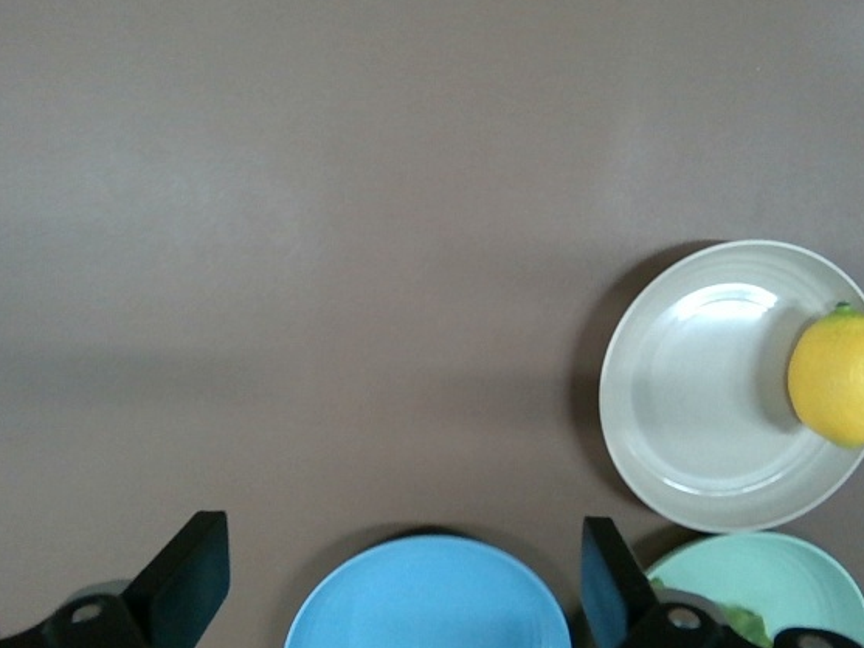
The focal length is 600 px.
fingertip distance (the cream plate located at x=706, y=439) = 31.7 cm
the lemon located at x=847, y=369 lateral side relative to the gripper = right
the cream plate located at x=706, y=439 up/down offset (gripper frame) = down 4.4 cm
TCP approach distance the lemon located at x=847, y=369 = 19.9 cm
